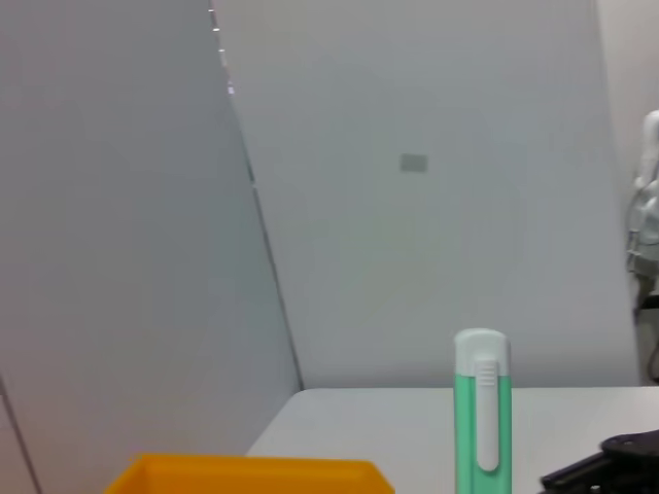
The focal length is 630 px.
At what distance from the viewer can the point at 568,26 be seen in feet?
2.048

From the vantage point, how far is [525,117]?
65.7cm

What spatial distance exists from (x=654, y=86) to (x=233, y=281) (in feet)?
6.008

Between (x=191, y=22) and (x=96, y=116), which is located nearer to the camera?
(x=96, y=116)

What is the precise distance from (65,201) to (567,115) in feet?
1.594

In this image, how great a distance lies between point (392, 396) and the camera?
29.02 inches

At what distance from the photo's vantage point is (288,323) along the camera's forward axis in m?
0.791

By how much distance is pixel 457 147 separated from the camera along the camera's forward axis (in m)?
0.682

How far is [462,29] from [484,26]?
0.021m

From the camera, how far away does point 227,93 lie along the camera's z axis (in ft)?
2.404

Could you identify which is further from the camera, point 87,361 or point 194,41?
point 194,41

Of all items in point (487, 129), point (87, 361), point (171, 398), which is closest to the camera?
point (87, 361)

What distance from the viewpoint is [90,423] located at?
49.2cm

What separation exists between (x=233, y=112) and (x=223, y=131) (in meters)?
0.028

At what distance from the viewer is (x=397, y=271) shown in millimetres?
736

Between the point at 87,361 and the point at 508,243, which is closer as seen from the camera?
the point at 87,361

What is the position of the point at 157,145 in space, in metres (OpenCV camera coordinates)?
(-0.159, -0.100, 0.604)

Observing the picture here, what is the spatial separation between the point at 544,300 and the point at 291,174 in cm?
31.9

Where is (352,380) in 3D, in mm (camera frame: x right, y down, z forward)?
(38, 164, 788)

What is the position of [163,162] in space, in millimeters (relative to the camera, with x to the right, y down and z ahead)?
(-154, -85, 610)

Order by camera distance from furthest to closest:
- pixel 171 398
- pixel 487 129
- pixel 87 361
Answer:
pixel 487 129 > pixel 171 398 > pixel 87 361

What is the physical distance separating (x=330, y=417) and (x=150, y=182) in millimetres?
333

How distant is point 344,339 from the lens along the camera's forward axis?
777 millimetres
